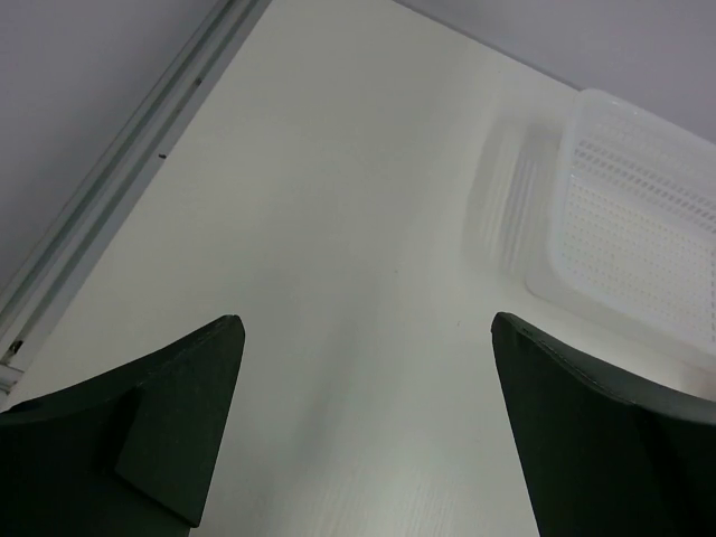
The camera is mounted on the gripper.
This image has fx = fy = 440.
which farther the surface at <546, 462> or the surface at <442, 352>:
the surface at <442, 352>
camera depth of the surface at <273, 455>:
378 mm
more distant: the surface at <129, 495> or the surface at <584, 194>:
the surface at <584, 194>
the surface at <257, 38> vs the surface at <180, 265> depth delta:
123 mm
